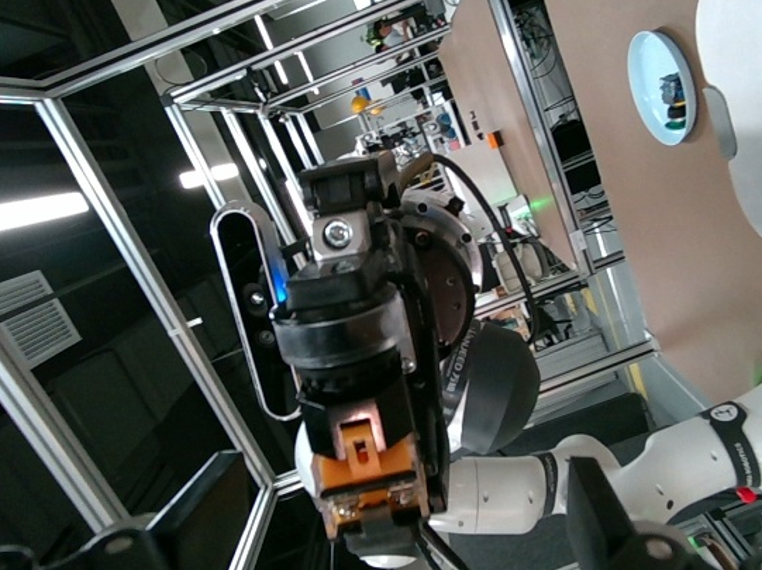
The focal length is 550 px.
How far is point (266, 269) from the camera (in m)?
0.299
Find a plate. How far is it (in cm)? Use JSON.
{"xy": [661, 80], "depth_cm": 84.2}
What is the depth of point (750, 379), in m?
0.975
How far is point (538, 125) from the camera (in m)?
2.065
